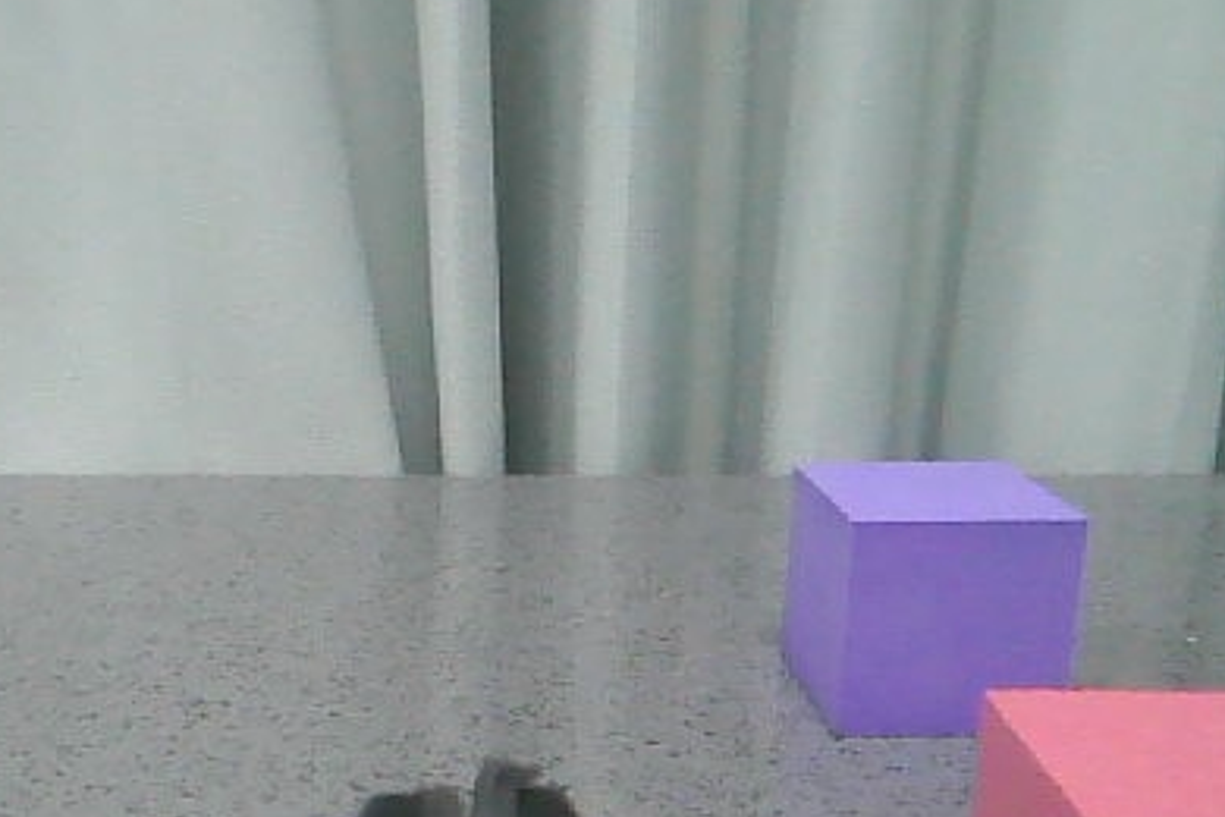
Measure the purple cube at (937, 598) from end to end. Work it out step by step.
True span ≈ 8.1 cm
Endpoints: (786, 598), (1078, 598)
Span in pixels = 1078 - 786 = 292 px
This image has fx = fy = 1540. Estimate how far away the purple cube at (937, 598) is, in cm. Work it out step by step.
Distance = focal length × true span / span in pixels = 1540 × 8.1 / 292 = 42.7 cm
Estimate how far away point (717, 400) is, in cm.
70.6
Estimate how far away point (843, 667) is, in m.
0.405
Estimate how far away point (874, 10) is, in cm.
62.5
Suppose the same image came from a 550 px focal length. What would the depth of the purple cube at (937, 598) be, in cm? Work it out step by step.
Distance = focal length × true span / span in pixels = 550 × 8.1 / 292 = 15.3 cm
